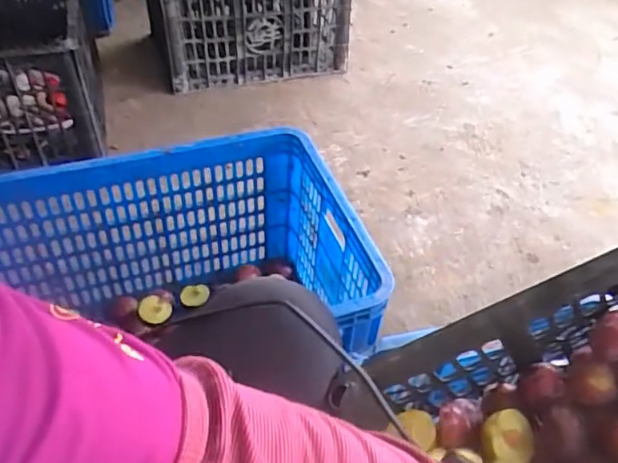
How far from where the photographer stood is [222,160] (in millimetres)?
897

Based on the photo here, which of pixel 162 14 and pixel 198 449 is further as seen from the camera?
pixel 162 14

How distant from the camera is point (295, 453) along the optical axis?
0.31 m

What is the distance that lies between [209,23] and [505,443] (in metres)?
1.11

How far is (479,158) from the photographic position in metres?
1.26

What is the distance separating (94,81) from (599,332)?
110.9 centimetres

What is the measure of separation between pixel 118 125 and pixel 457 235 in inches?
33.87

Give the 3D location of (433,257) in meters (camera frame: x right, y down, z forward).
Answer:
(0.266, 0.055, 1.218)

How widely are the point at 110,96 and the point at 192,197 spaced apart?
2.096ft

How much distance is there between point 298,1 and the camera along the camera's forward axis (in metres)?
1.50

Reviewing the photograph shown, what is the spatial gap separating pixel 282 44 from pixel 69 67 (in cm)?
55.4

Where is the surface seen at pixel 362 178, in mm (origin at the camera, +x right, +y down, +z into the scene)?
(123, -120, 1305)

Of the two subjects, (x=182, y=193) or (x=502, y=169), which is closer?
(x=182, y=193)

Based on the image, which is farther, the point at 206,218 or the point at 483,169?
the point at 483,169

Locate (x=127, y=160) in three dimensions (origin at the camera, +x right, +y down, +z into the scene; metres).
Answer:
(-0.248, -0.100, 0.835)

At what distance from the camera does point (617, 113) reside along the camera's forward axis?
5.611ft

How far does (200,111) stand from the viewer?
4.875 feet

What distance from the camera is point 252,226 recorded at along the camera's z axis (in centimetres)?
101.4

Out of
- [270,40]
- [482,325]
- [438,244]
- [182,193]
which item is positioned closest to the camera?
[482,325]

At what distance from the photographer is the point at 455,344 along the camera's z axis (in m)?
0.53

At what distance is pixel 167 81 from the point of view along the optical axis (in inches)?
56.68

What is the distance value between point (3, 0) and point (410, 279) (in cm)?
109.8

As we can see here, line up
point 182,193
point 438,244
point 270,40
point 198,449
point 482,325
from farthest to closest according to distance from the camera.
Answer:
1. point 270,40
2. point 438,244
3. point 182,193
4. point 482,325
5. point 198,449
